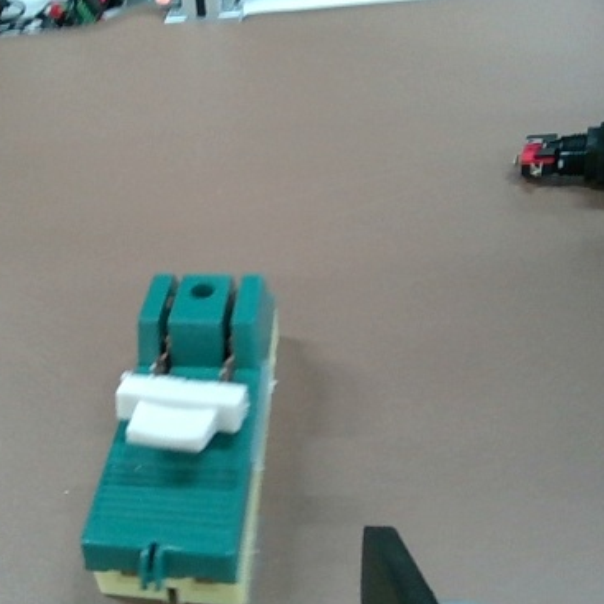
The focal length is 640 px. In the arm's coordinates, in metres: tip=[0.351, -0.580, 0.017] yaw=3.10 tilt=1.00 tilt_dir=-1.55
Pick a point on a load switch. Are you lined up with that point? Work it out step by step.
Load switch: pixel (180, 456)
Where the gripper would land if lowered straight down: (182, 583)
Error right in the picture ≈ 0.000 m
Error up in the picture ≈ 0.035 m
Picture right, in the arm's axes = (cos(yaw), sin(yaw)) = (cos(3.10), sin(3.10)) = (-0.999, 0.042)
Picture up, in the arm's axes = (-sin(yaw), cos(yaw)) = (-0.042, -0.999)
Move = error right · picture right + error up · picture up = 0.000 · (-0.999, 0.042) + 0.035 · (-0.042, -0.999) = (-0.001, -0.035) m
Target = tip + move = (0.351, -0.580) + (-0.001, -0.035) = (0.350, -0.615) m
Length of the move = √((-0.001)² + (-0.035)²) = 0.035 m
Lined up (within 0.02 m)? 0.035 ≥ 0.02, so no
